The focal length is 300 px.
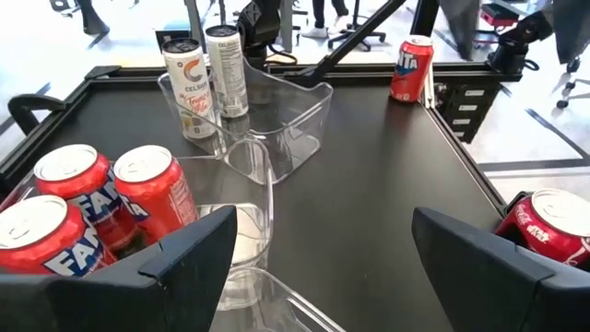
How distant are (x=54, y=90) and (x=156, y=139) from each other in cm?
232.2

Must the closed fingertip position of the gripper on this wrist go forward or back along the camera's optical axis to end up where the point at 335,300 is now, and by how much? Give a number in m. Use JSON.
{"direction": "forward", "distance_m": 0.219}

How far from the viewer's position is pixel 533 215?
0.876ft

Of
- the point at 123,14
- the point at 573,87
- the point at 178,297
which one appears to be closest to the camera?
the point at 178,297

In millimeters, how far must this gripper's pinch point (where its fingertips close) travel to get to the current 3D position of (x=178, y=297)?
58

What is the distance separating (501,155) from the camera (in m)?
1.96

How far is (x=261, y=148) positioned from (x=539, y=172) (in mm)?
2125

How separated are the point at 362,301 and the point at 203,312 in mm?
288

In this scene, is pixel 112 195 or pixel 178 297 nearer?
pixel 178 297

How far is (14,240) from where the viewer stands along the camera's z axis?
228 mm

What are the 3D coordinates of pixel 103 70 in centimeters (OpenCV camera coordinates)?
(-45.0, -22.7, 68.5)

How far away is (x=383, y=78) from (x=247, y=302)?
58.4 centimetres

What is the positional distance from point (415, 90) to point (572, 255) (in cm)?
43.8

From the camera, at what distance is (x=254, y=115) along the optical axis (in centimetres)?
59.9

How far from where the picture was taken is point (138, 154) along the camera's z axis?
0.30 m

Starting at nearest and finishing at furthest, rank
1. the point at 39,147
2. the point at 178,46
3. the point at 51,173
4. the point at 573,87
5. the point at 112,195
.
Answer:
1. the point at 51,173
2. the point at 112,195
3. the point at 178,46
4. the point at 39,147
5. the point at 573,87

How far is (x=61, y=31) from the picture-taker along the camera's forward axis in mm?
3027

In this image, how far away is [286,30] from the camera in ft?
6.32

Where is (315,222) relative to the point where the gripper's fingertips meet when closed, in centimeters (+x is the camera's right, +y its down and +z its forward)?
(1.4, 5.5, 29.8)

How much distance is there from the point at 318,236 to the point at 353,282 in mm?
73

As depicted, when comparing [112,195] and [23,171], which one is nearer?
[112,195]

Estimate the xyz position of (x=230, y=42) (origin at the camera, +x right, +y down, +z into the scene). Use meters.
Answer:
(-0.109, -0.204, 0.484)

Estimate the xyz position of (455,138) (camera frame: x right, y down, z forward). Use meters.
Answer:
(0.293, -0.055, 0.551)

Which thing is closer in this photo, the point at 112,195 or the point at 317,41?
the point at 112,195

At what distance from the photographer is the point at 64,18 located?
3.29 metres

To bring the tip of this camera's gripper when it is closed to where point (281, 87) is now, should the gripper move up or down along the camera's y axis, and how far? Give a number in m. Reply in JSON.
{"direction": "up", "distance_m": 0.169}

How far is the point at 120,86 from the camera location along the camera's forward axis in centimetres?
66.9
